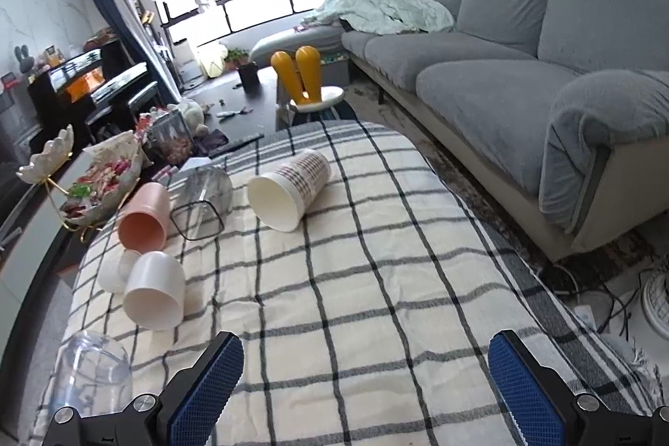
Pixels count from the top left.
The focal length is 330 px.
Q: Suppose a toy car drives from the pink cup at (144, 221) straight to the photo's right side. Does it have to cross the middle of the photo?
A: yes
Q: Looking from the camera, where would a wedge on the small white paper cup at (153, 302) stop it from drifting sideways into the patterned paper cup at (282, 194), left or right?
A: right
Q: If this image were projected onto a thin screen and watched from in front of the screen, would the patterned paper cup at (282, 194) appear to the right or left of the pink cup at (144, 221)?
A: right
